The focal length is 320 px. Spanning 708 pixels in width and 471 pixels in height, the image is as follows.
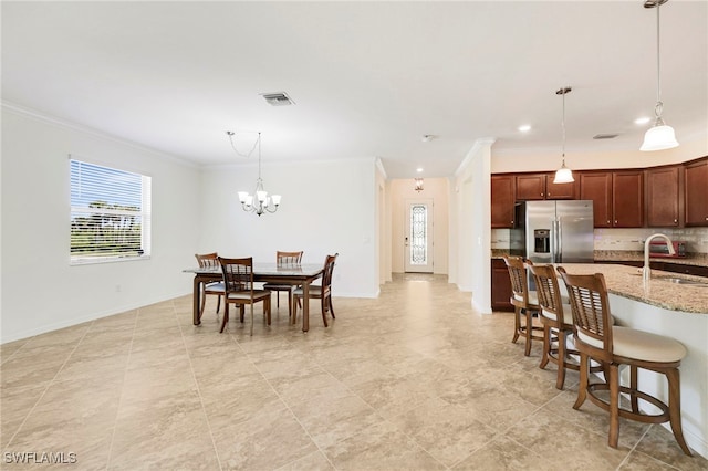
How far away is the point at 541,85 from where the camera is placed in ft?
10.1

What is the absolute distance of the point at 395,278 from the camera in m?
8.95

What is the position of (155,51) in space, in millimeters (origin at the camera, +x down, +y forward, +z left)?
(-1458, 2518, 1572)

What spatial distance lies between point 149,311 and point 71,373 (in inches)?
93.2

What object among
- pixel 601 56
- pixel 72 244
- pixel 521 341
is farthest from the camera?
pixel 72 244

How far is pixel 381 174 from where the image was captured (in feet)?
23.1

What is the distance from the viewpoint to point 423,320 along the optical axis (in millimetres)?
4562

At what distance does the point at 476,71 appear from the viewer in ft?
9.20

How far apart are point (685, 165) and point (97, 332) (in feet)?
27.0

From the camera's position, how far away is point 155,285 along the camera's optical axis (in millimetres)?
5637

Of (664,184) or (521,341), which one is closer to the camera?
(521,341)

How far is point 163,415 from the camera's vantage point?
2160mm

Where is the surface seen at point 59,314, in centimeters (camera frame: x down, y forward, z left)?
(102, 411, 381)

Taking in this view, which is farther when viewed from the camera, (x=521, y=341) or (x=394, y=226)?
(x=394, y=226)

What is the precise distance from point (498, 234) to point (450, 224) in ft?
7.78

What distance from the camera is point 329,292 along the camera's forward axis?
178 inches

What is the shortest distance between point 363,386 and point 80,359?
2.79 m

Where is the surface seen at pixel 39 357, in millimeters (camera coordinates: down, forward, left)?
(1202, 3127, 3095)

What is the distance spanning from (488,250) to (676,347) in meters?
3.22

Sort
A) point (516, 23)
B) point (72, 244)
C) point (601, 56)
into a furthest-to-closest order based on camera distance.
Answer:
point (72, 244), point (601, 56), point (516, 23)

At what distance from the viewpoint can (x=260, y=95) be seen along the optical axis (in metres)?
3.32

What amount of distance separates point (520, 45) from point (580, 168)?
3877mm
